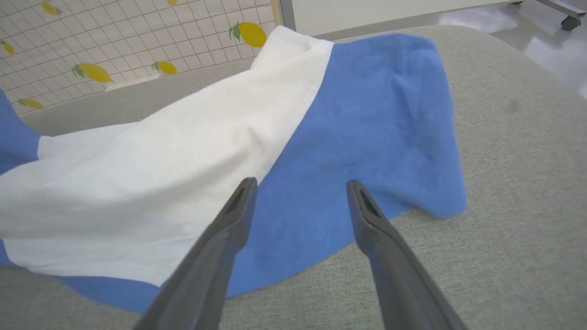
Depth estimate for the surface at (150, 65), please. Approximately 31.6 inches
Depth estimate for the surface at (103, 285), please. Approximately 6.1 inches
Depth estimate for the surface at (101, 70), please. Approximately 31.3 inches
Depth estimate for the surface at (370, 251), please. Approximately 3.1 inches
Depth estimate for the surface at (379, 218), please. Approximately 3.3 inches
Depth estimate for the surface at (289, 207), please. Approximately 6.8 inches
